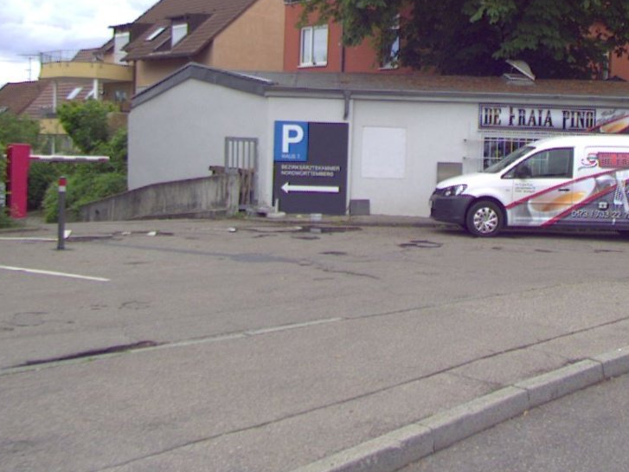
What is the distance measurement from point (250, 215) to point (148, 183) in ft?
17.2

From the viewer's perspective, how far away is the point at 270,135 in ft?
56.8

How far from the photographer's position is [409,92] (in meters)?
17.1

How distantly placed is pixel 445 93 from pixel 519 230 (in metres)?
3.23

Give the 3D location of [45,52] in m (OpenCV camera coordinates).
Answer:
(-13.50, -8.93, 43.66)

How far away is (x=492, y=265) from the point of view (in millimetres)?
10876

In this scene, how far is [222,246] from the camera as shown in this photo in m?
12.2

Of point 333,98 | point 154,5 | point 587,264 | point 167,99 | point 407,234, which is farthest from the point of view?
point 154,5

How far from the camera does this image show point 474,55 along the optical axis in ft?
77.5

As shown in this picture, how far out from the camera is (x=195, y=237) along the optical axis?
13151 mm

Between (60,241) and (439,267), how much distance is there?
490cm

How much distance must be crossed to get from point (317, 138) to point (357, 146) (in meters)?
0.84

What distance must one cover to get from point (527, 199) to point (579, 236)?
113 cm

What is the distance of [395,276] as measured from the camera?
9844 millimetres

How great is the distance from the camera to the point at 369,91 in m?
17.1

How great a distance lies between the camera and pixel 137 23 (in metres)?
44.2

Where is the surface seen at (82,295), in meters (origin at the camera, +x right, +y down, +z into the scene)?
(-2.16, 0.52, 8.31)

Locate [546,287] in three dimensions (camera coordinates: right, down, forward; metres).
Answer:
(2.44, 0.51, 8.93)

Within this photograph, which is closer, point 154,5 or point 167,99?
point 167,99

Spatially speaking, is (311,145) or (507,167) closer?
(507,167)

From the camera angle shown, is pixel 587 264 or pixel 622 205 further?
pixel 622 205

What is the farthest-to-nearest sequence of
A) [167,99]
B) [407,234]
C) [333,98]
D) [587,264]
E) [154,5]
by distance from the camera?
[154,5]
[167,99]
[333,98]
[407,234]
[587,264]

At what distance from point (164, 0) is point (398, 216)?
1348 inches
